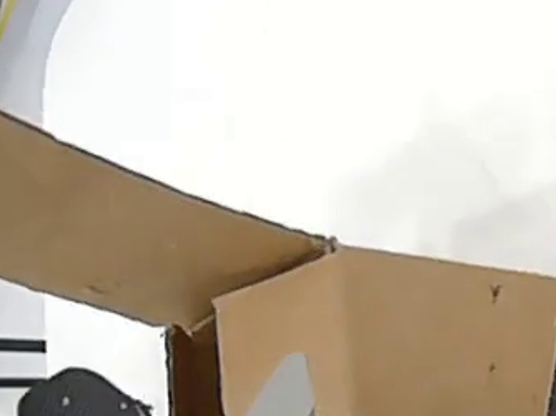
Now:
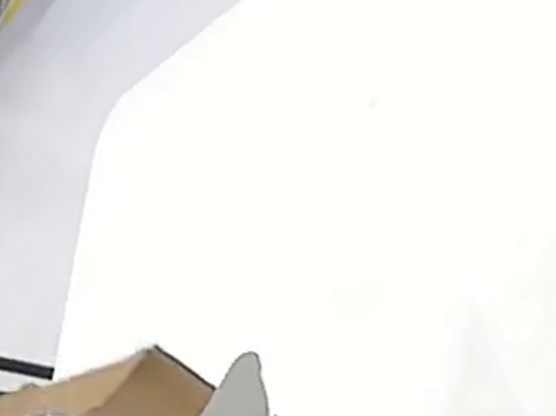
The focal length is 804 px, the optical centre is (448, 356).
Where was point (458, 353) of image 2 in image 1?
[334, 146]
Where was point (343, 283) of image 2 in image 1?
[240, 123]
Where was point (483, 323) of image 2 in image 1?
[348, 107]
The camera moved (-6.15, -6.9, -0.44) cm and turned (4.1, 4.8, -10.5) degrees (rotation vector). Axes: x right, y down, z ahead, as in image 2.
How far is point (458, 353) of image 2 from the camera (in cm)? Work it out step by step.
In image 1: (334, 146)
Lens distortion: small
With the camera's turn undone = (334, 146) rotated by (-4.1, -4.8, 10.5) degrees = (302, 181)
Parallax in y = 181 - 353 = -172 px
Pixels from centre = 181 - 356 = -175 px
Depth = (focal length × move down - pixels from centre × move ahead) / parallax = (804 × (-6.9) - (-175) × (-0.44)) / (-172) = (-5547.6 - 77) / (-172) = -5624.6 / (-172) = 32.7 cm
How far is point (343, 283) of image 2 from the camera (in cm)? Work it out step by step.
In image 1: (240, 123)
Lens distortion: small
With the camera's turn undone = (240, 123) rotated by (-4.1, -4.8, 10.5) degrees = (213, 139)
Parallax in y = 139 - 283 = -144 px
Pixels from centre = 139 - 356 = -217 px
Depth = (focal length × move down - pixels from centre × move ahead) / parallax = (804 × (-6.9) - (-217) × (-0.44)) / (-144) = (-5547.6 - 95.48) / (-144) = -5643.08 / (-144) = 39.2 cm
